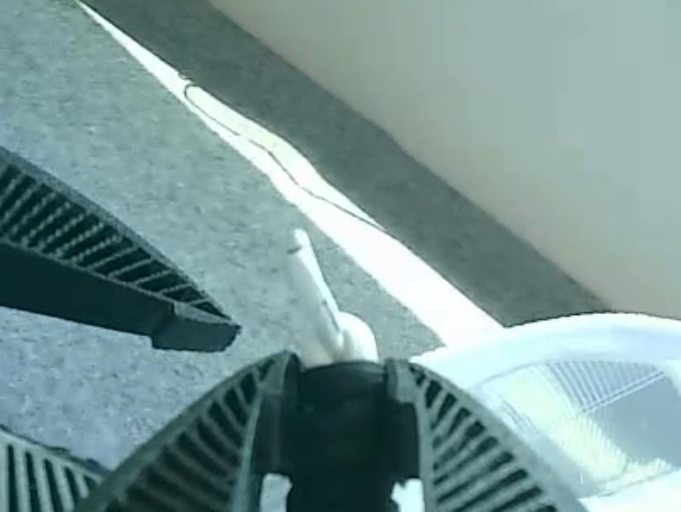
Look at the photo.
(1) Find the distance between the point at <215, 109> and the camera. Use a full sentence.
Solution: The distance between the lens and the point at <215, 109> is 56.0cm.
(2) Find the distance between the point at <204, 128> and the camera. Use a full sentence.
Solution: The distance between the lens and the point at <204, 128> is 53.8cm.
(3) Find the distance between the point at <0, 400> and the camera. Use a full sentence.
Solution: The distance between the lens and the point at <0, 400> is 33.6cm.
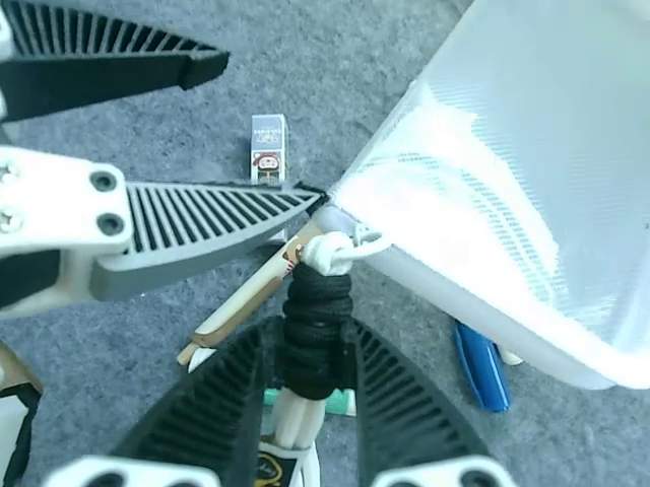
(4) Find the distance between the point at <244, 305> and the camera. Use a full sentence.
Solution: The distance between the lens and the point at <244, 305> is 20.5cm.
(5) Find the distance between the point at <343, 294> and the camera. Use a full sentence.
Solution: The distance between the lens and the point at <343, 294> is 12.0cm.
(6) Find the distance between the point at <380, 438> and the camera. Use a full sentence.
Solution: The distance between the lens and the point at <380, 438> is 8.4cm.
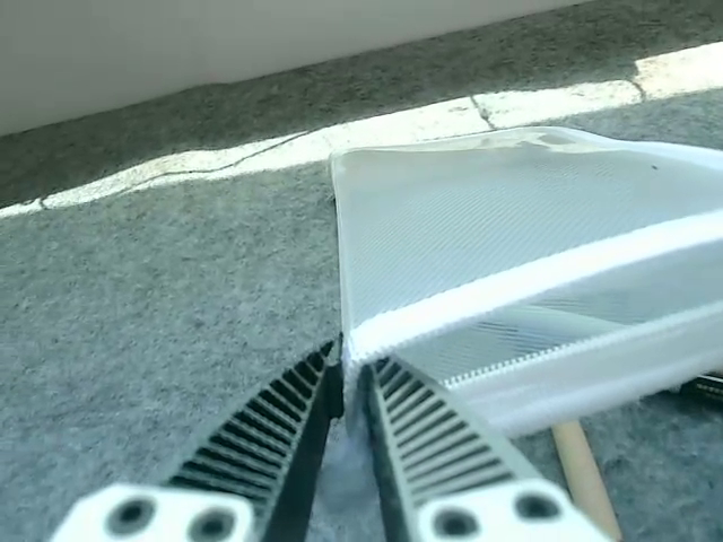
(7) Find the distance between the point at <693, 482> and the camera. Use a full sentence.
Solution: The distance between the lens and the point at <693, 482> is 17.2cm.
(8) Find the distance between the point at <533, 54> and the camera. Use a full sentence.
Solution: The distance between the lens and the point at <533, 54> is 36.8cm.
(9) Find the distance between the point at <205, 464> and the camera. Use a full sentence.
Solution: The distance between the lens and the point at <205, 464> is 8.5cm.
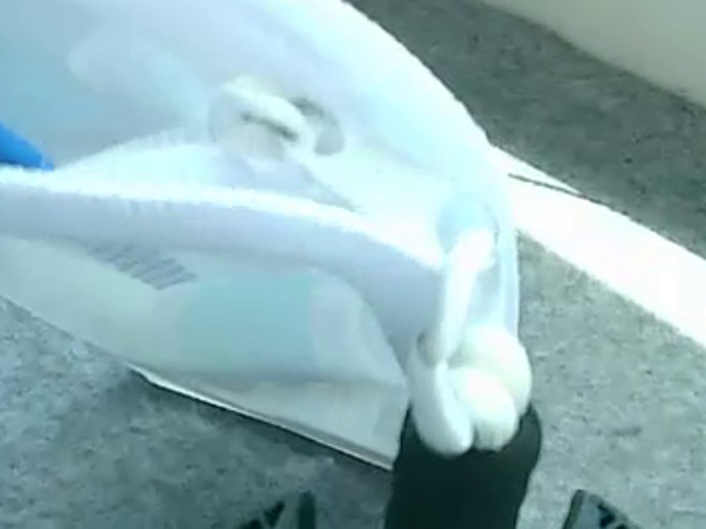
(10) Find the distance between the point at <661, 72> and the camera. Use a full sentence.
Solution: The distance between the lens and the point at <661, 72> is 44.6cm.
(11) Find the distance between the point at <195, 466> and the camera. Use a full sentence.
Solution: The distance between the lens and the point at <195, 466> is 27.5cm.
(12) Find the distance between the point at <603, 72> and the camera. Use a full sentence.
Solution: The distance between the lens and the point at <603, 72> is 45.2cm.
